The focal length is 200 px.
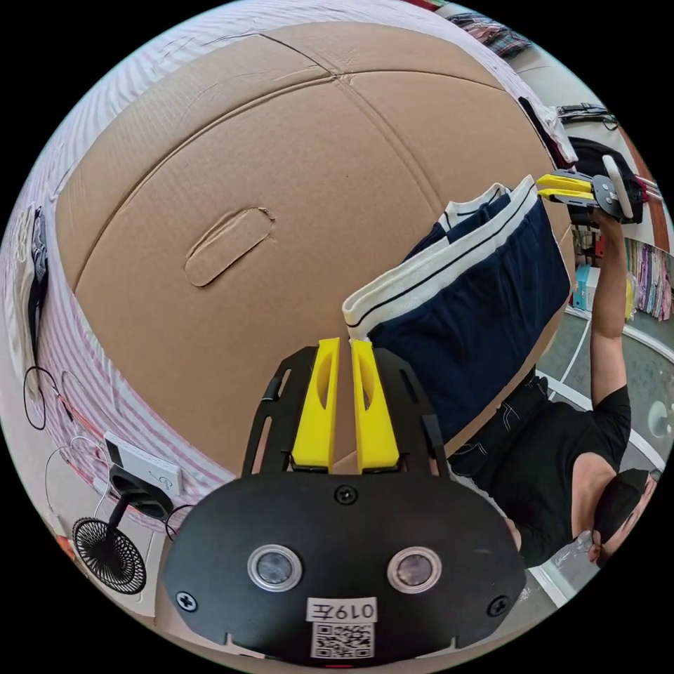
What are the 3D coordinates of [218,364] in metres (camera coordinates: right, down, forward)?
(-0.156, 0.030, 0.226)

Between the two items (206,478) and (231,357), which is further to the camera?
(206,478)

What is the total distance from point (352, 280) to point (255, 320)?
0.416ft

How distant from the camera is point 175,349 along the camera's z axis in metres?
0.207

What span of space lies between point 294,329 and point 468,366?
295 mm

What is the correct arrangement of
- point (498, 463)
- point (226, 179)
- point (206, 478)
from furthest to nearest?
point (498, 463) → point (206, 478) → point (226, 179)

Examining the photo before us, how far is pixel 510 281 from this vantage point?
26.6 centimetres

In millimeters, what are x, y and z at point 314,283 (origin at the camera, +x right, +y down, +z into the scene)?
(-30, -68, 227)

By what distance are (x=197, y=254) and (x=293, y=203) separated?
12.8cm

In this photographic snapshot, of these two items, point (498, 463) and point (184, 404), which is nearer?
point (184, 404)

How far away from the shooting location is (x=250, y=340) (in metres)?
0.228

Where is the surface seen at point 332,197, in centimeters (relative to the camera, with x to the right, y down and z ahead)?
(-0.9, -17.2, 20.1)

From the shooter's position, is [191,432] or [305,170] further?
[191,432]

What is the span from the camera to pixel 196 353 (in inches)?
8.48

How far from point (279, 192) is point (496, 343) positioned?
0.427m

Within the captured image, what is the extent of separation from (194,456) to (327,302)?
0.352m

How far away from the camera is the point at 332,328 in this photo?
0.248 meters

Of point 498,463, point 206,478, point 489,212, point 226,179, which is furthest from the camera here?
point 498,463

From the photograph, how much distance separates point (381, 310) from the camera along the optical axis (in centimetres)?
24.1

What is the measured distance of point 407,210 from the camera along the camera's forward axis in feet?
0.734

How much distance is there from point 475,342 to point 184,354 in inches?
17.47

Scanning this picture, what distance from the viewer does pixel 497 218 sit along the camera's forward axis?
229 millimetres

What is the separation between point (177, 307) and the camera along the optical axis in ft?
0.638
